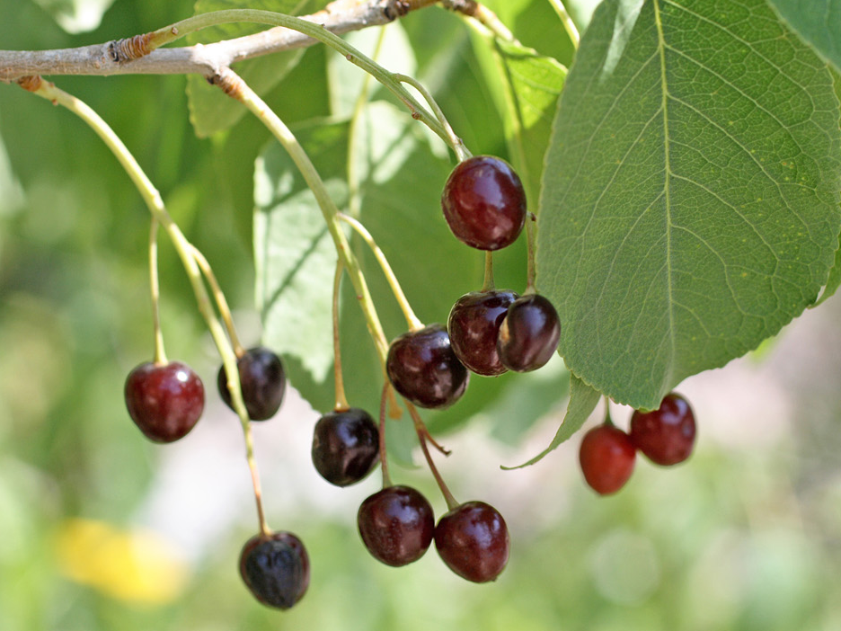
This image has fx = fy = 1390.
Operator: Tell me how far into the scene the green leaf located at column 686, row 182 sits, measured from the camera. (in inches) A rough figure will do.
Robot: 5 inches
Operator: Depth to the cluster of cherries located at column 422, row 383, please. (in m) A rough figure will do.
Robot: 0.13 metres
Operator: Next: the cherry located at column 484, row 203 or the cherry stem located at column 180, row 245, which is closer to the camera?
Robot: The cherry
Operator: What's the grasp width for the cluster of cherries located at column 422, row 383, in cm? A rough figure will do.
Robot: 5 centimetres
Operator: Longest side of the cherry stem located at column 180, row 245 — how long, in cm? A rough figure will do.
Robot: 5 centimetres
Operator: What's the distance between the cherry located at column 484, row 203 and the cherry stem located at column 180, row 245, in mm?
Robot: 38 millimetres
